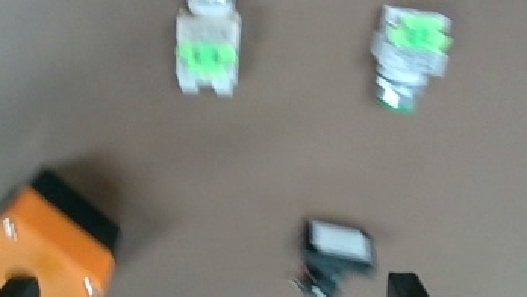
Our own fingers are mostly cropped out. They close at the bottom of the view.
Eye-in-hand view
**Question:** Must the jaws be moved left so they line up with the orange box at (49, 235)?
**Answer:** yes

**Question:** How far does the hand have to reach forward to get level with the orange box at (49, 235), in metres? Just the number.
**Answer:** 0.193

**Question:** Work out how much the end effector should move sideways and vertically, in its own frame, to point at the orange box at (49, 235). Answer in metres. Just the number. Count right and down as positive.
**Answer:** -0.117, 0.059

